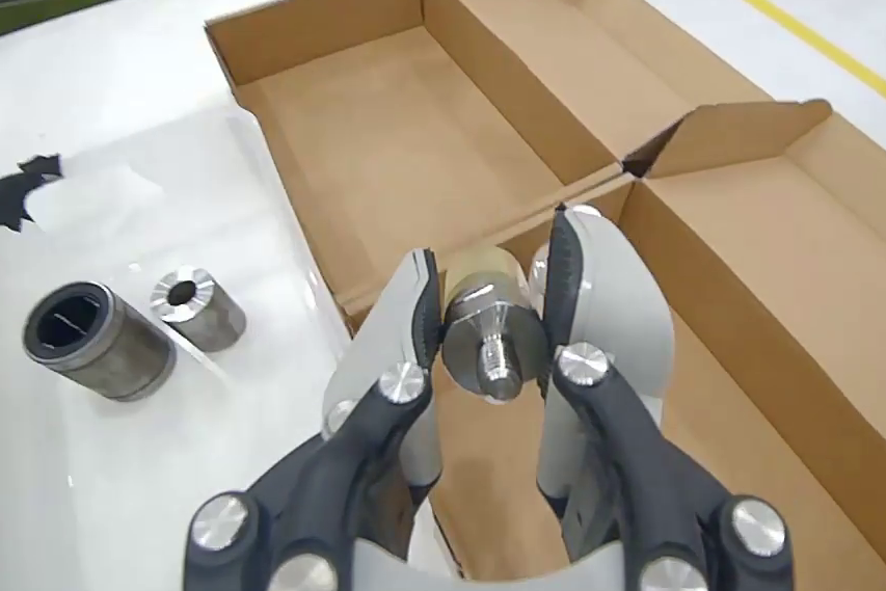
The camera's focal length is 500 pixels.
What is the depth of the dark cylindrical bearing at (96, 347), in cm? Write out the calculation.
Actual size: about 5.2 cm
Opposite edges: (79, 383), (121, 299)
Size in the image = sqrt((121 - 79)^2 + (383 - 299)^2) = 94 px
Depth = focal length * actual size / size in the image = 500 * 5.2 / 94 = 27.7 cm
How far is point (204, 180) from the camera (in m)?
0.348
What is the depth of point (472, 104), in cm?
46.7
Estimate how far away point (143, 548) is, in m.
0.269
